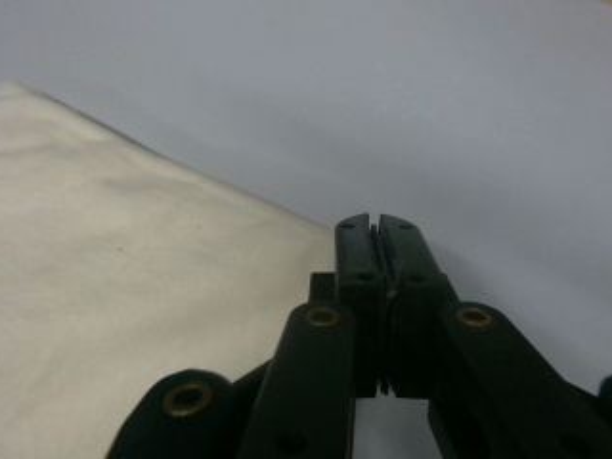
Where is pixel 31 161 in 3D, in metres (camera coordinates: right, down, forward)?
(-0.094, -0.023, 0.148)

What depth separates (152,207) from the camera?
5.39 inches

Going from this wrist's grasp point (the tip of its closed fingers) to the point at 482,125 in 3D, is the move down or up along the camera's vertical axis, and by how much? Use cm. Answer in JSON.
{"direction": "up", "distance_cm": 4.4}

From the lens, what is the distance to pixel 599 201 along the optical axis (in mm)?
129

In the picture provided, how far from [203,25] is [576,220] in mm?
158

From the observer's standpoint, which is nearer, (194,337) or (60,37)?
(194,337)

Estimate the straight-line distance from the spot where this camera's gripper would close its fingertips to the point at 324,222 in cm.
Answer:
2.5

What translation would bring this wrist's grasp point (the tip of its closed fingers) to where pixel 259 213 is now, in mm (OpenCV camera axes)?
(-31, -12, 23)

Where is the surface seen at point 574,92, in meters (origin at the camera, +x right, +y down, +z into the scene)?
(0.101, -0.051, 0.149)

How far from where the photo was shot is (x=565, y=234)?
12.5 cm

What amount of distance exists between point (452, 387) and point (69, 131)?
0.497ft

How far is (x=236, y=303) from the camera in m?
0.123

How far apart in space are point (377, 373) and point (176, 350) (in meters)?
0.064

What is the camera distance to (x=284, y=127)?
149 millimetres

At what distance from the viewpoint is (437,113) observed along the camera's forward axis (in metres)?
0.148

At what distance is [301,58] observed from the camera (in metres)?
0.163

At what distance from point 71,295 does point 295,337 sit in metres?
0.090

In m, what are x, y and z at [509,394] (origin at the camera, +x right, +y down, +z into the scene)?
(0.025, 0.020, 0.050)

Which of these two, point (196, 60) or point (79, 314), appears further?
point (196, 60)

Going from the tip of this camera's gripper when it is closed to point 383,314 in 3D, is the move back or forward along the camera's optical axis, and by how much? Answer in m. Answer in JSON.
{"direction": "back", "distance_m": 0.035}

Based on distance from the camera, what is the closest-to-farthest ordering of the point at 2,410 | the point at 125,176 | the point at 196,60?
the point at 2,410 < the point at 125,176 < the point at 196,60

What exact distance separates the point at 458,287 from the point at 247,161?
0.080 m

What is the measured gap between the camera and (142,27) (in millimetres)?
174

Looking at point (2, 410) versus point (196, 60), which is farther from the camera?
point (196, 60)

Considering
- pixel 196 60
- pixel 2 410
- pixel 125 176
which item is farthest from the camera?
pixel 196 60

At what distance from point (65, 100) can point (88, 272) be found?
0.236ft

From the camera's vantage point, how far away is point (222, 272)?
126 millimetres
